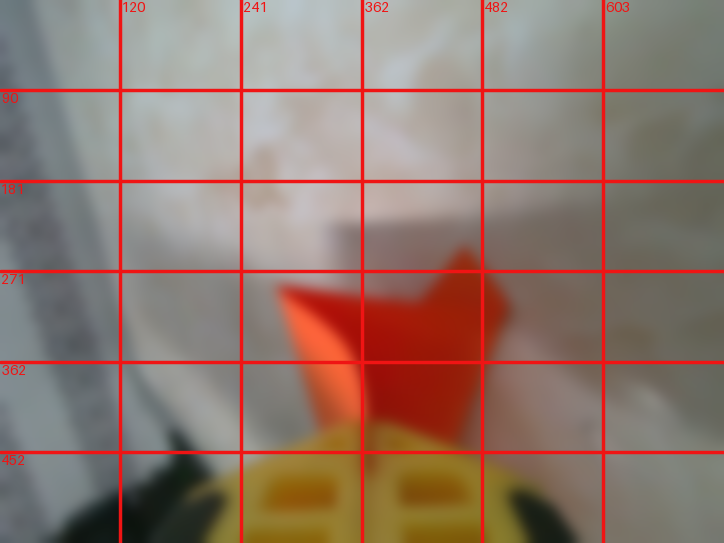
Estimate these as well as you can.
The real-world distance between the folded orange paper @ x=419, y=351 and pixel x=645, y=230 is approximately 5.4 centimeters.
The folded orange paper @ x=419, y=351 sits 10.8 centimeters from the camera.
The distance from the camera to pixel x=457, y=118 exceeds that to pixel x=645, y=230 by 2.5 centimeters.
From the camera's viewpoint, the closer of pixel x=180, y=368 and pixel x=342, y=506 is pixel x=342, y=506.
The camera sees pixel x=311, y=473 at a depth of 7.1 centimeters.
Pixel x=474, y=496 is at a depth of 6.4 centimeters.
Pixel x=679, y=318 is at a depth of 8.1 centimeters.
